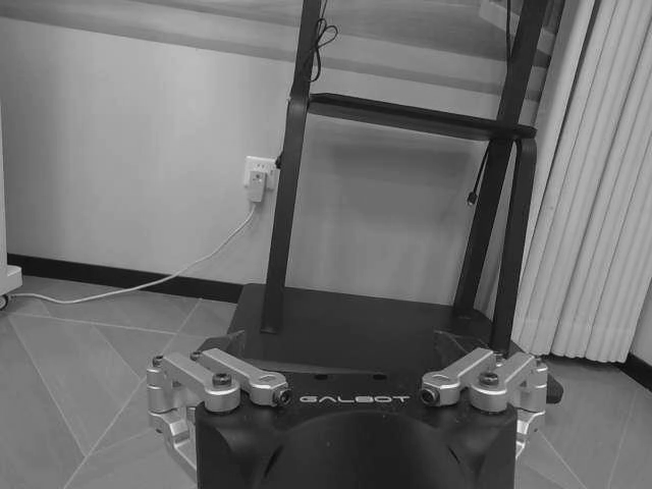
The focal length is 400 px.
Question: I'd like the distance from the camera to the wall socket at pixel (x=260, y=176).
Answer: 109.0 cm

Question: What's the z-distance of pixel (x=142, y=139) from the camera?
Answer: 109.1 cm

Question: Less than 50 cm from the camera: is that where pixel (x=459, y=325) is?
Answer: No

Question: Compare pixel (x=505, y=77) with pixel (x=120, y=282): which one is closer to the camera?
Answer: Pixel (x=505, y=77)

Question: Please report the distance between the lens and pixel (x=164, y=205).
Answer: 113.6 cm

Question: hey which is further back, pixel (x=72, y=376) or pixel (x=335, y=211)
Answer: Pixel (x=335, y=211)

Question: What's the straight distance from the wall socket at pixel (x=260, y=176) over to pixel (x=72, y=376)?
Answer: 63.3 cm

